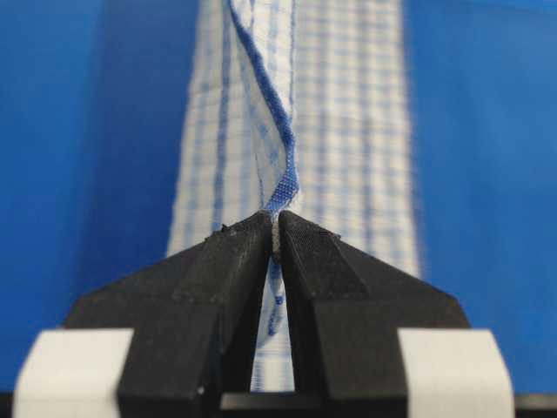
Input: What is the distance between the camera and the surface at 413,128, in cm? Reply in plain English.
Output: 32.8 cm from the camera.
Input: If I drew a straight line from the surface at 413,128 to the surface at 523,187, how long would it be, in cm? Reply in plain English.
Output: Looks like 7.1 cm.
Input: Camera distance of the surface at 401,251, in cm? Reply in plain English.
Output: Its depth is about 28.7 cm.
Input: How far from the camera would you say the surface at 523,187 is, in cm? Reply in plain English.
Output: The surface at 523,187 sits about 31.6 cm away.
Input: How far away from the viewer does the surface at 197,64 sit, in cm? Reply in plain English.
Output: About 33.4 cm.
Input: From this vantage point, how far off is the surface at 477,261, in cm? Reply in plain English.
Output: Depth: 29.0 cm.
